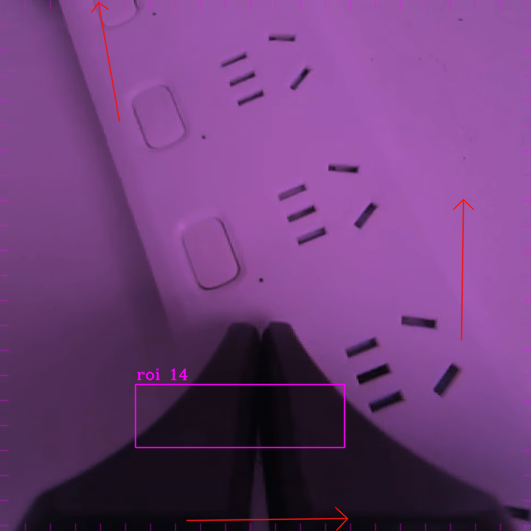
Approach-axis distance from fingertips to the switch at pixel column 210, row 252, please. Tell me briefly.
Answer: 1.7 centimetres forward.
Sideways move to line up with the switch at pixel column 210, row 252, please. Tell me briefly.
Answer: About 1.1 centimetres to the left, I think.
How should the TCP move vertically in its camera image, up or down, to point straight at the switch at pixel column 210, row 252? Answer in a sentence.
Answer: Shift up, then it points at the switch at pixel column 210, row 252.
